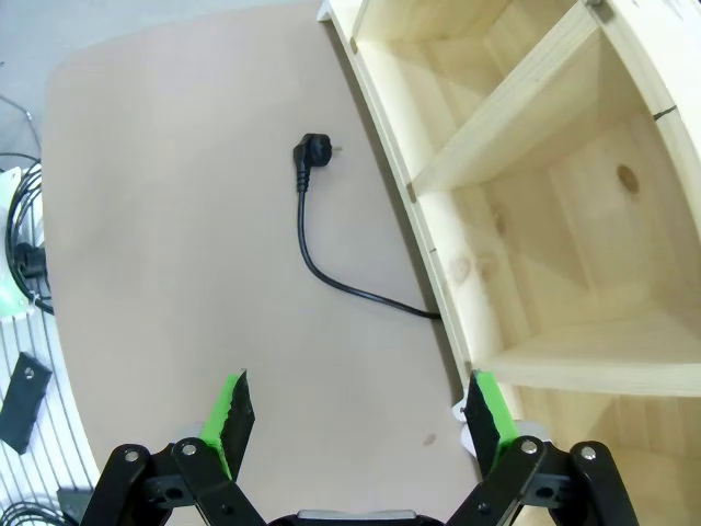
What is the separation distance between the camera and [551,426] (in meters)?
0.364

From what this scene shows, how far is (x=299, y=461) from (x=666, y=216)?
43.2 cm

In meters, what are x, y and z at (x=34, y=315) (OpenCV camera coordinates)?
(-0.465, 0.062, 0.448)

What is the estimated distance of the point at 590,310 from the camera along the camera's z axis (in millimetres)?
394

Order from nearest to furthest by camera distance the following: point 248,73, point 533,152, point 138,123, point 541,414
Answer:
point 533,152, point 541,414, point 138,123, point 248,73

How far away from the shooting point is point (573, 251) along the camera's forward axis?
15.93 inches

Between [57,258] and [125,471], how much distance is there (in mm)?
384

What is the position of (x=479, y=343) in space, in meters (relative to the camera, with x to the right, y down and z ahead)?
(0.122, 0.067, 0.360)

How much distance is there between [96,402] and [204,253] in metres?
0.197

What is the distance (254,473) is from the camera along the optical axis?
0.359m

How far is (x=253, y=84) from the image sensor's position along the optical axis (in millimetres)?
437

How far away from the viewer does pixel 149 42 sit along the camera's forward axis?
41.8 centimetres

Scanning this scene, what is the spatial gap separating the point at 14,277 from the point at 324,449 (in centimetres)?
48.5

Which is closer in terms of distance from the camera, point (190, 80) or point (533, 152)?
point (533, 152)

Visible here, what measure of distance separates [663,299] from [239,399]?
1.266 ft

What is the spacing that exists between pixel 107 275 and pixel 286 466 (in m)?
0.271

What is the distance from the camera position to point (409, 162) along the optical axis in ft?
1.253

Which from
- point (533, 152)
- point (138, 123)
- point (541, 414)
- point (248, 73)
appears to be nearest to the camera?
point (533, 152)

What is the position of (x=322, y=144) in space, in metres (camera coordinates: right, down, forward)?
(-0.030, -0.137, 0.406)

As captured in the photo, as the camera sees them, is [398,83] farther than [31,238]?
No

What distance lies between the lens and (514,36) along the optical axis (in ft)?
1.273

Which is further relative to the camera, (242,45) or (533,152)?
(242,45)

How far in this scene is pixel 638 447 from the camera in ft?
1.162
